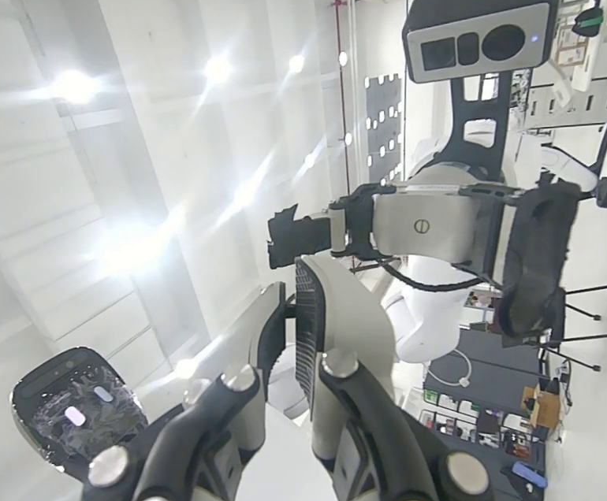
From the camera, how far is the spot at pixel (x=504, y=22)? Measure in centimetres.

It's roughly 19.8 cm from the lens.

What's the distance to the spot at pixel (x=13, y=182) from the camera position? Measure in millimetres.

Approximately 2587 mm.

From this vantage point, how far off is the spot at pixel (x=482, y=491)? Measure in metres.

About 0.068 m.

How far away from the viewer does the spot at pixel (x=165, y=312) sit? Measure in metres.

The depth is 4.319 m.

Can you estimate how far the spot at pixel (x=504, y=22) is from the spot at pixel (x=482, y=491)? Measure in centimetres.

It's about 22.0 cm.

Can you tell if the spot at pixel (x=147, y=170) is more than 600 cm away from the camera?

no

